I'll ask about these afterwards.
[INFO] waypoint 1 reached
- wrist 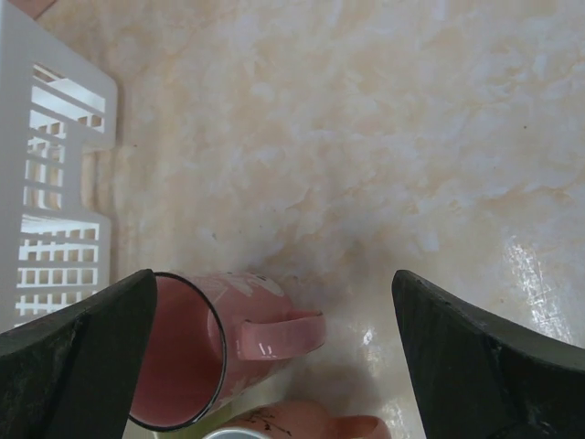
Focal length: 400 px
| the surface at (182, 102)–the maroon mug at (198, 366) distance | 23.9 cm |
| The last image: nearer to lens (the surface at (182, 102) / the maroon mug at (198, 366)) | The maroon mug at (198, 366) |
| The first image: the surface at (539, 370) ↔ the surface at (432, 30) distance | 29.3 cm |
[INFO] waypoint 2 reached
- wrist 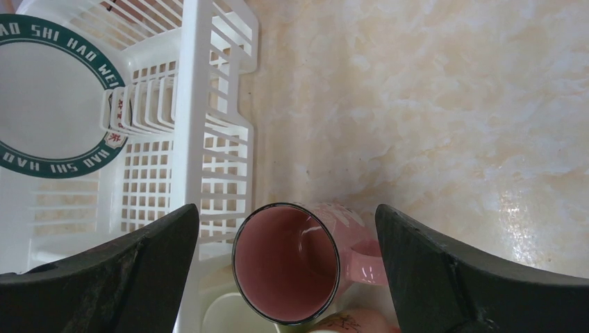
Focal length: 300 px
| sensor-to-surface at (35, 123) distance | 36.9 cm |
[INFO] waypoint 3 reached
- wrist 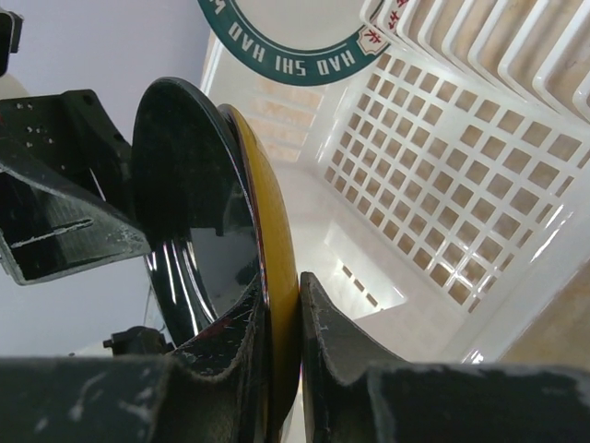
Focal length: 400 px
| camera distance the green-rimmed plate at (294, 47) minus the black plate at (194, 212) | 12.2 cm |
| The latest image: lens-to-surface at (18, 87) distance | 25.3 cm |
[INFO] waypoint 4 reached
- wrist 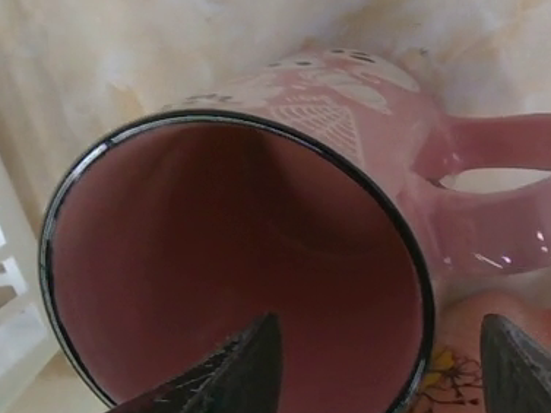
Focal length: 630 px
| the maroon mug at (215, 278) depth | 20.5 cm |
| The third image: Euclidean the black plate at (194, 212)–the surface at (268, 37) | 18.3 cm |
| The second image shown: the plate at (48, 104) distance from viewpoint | 38.3 cm |
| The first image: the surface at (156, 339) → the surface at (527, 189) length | 26.5 cm |
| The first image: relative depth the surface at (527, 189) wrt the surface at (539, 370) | 19.8 cm |
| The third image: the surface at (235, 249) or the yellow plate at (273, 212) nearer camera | The yellow plate at (273, 212) |
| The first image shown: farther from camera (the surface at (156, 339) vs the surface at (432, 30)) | The surface at (432, 30) |
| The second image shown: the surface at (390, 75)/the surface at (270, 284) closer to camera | The surface at (270, 284) |
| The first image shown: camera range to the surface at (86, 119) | 39.4 cm |
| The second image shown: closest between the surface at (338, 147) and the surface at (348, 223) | The surface at (348, 223) |
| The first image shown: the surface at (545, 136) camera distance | 26.3 cm |
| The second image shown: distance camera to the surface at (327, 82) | 34.0 cm |
